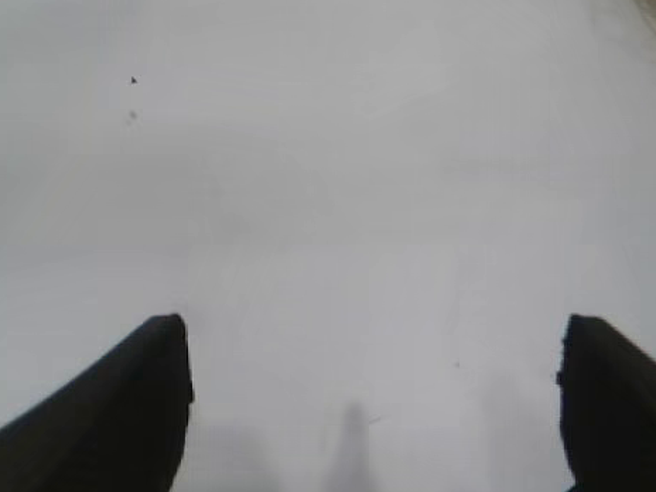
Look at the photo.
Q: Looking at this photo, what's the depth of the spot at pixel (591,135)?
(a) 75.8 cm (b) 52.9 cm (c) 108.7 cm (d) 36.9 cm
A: (d) 36.9 cm
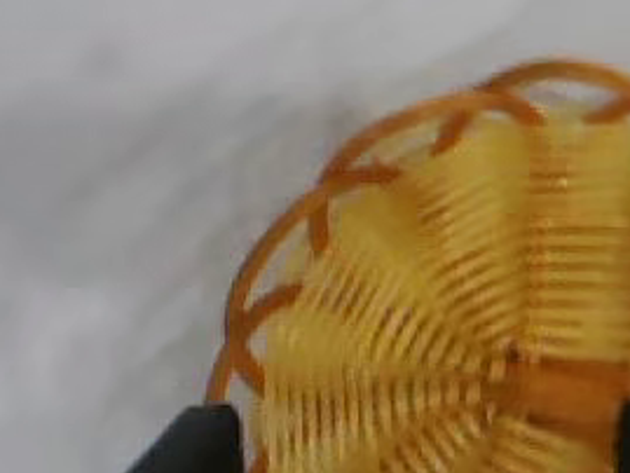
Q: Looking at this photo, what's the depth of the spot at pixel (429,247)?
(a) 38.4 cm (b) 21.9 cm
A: (b) 21.9 cm
